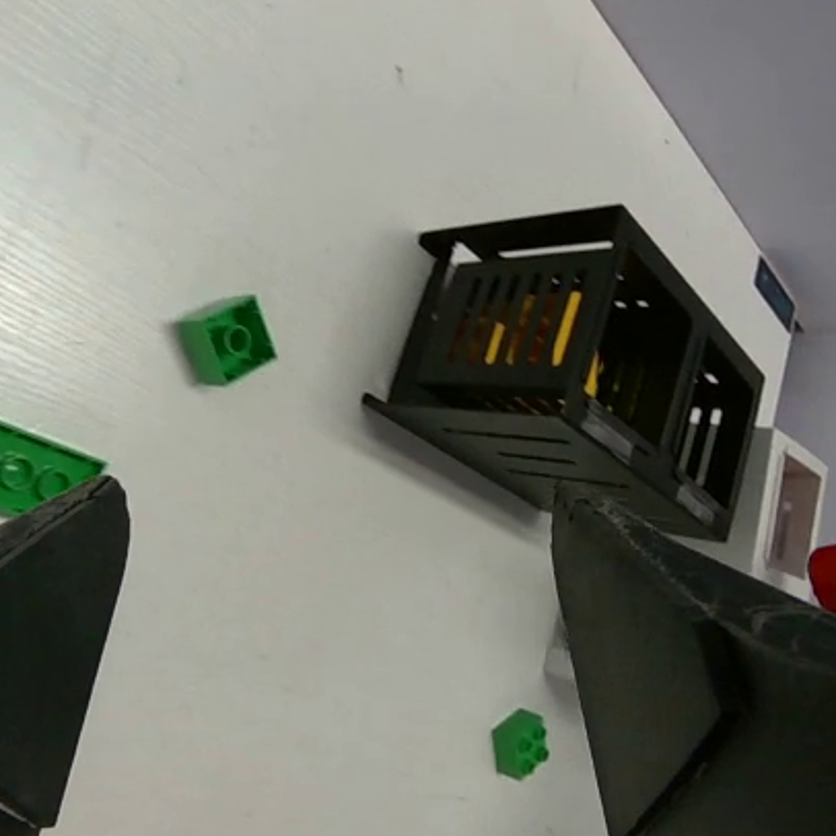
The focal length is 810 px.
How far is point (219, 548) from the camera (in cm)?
38.5
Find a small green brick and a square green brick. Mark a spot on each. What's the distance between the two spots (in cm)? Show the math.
Small green brick: pixel (223, 336), depth ≈ 35.7 cm
Square green brick: pixel (519, 738), depth ≈ 52.6 cm
Offset in the image plane ≈ 29.7 cm
Depth offset = 52.6 − 35.7 = 16.9 cm
Straight-line distance = √(offset in the image plane² + depth offset²) = √(29.7² + 16.9²) = 34.2 cm
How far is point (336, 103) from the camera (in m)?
0.42
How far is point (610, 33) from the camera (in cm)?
59.1
